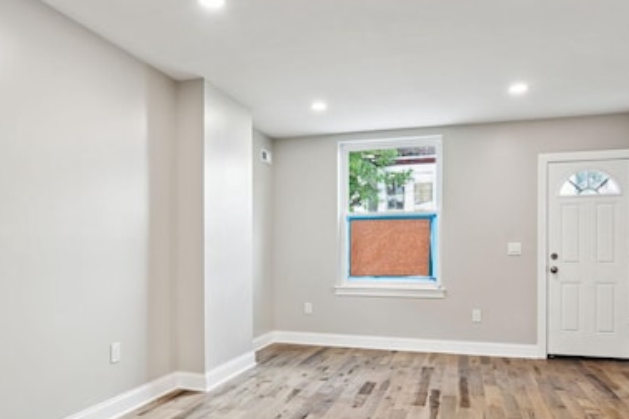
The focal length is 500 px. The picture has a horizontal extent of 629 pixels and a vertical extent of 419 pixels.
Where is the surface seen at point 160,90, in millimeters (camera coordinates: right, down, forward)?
(-1147, -870, 3810)

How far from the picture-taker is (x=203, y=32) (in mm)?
3136

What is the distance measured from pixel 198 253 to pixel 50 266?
122 centimetres

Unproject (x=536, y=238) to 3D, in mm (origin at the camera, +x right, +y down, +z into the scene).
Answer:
(2195, 302, 4979)

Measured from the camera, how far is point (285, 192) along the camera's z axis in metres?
5.84

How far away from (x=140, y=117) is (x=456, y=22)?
7.05 ft

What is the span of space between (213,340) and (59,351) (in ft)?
4.34

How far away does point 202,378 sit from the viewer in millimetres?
3696

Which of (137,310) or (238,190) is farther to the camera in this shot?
(238,190)

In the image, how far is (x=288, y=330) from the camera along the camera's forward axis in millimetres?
5708

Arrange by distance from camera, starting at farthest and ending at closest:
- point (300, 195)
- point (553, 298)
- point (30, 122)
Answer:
point (300, 195) > point (553, 298) > point (30, 122)

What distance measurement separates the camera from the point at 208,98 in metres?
4.01

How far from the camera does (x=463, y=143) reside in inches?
208

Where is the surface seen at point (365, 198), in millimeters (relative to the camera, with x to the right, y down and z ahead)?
(571, -105, 5716)

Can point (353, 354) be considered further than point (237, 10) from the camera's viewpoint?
Yes

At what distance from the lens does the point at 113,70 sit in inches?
131

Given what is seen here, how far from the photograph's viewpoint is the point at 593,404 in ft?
11.2

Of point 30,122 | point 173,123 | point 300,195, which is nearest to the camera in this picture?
point 30,122

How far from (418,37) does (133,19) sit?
1689mm

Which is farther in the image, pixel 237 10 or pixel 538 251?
pixel 538 251

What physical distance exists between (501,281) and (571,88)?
1923mm

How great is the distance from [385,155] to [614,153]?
7.27 ft

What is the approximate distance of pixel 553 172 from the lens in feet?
16.4
